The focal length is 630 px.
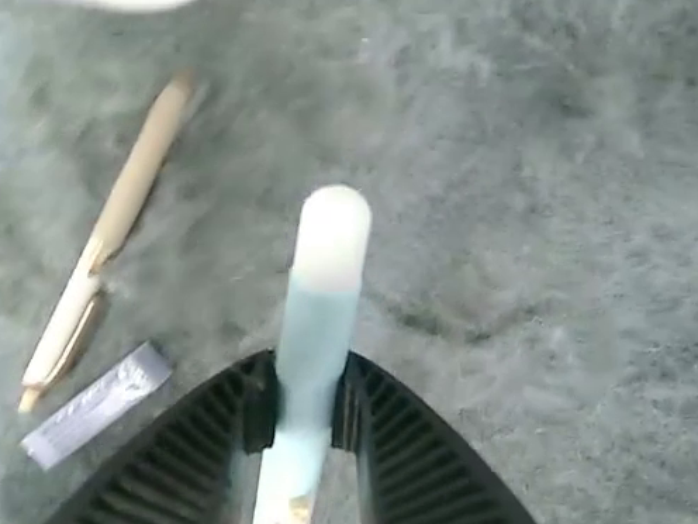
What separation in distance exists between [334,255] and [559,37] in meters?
0.13

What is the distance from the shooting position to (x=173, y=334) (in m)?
0.24

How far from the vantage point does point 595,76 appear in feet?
0.66

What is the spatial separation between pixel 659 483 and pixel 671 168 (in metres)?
0.11

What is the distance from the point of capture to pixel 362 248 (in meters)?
0.12

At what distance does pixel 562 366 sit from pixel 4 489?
0.23 m

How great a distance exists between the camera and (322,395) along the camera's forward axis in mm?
127

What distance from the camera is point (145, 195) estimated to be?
0.23 metres

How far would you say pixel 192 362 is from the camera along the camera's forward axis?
0.24 meters

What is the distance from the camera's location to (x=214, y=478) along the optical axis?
0.313 feet

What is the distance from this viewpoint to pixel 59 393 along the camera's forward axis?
9.84 inches

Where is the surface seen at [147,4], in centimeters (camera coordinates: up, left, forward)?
(8.6, 6.7, 21.4)

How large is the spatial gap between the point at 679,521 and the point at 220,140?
0.698 ft

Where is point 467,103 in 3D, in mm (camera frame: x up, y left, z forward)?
(51, -39, 207)

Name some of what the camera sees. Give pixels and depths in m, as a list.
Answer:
- white pen (327,255): 0.116 m
